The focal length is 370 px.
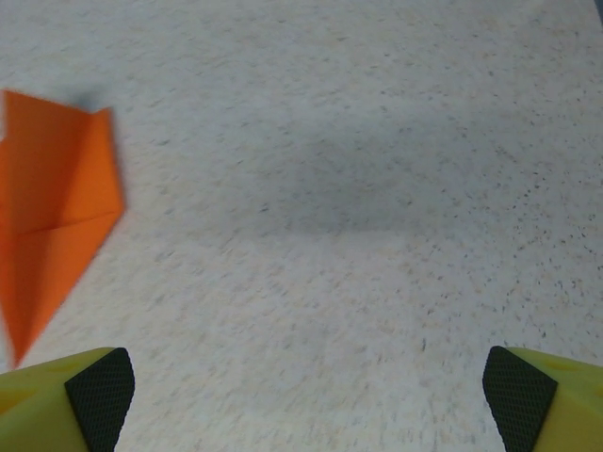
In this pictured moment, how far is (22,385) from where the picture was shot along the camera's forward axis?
0.070 meters

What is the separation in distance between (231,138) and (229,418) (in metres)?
0.210

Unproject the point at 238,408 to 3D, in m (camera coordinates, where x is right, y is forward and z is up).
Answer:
(-0.043, 0.247, -0.120)

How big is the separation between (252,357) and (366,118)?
21.0 centimetres

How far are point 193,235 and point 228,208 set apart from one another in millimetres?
34

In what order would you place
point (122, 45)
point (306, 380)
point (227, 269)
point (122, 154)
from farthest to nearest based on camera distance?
point (122, 45) > point (122, 154) > point (227, 269) > point (306, 380)

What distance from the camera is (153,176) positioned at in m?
0.295

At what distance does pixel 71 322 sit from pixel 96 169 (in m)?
0.119

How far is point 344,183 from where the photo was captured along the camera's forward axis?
293mm

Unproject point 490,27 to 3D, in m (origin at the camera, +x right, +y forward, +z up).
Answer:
(0.173, 0.337, 0.187)

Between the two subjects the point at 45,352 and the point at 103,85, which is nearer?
the point at 45,352

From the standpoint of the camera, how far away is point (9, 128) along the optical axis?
0.247 meters

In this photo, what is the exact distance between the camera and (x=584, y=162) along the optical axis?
0.978 ft

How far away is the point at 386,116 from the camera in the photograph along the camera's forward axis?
0.310 metres

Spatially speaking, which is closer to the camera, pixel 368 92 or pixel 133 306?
pixel 133 306

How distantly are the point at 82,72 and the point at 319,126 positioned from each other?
21.7 cm

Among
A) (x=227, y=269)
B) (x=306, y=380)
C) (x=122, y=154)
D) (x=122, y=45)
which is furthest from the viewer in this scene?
(x=122, y=45)

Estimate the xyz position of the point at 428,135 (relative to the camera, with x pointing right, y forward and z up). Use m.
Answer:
(0.104, 0.305, 0.079)

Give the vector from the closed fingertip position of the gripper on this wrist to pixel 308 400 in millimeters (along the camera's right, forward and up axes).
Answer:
(2, 155, -81)

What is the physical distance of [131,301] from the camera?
26.7 centimetres

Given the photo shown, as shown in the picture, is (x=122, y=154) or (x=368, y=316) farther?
(x=122, y=154)

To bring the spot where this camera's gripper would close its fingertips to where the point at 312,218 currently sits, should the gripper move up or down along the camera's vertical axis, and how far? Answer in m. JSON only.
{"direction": "up", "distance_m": 0.043}

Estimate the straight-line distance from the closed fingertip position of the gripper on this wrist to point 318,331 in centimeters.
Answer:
17.2

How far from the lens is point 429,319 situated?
0.863 ft

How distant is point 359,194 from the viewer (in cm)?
29.0

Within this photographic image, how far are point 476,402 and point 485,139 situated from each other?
0.665ft

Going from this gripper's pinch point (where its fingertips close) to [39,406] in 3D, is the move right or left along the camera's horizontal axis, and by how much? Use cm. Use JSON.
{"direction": "left", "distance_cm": 4.7}
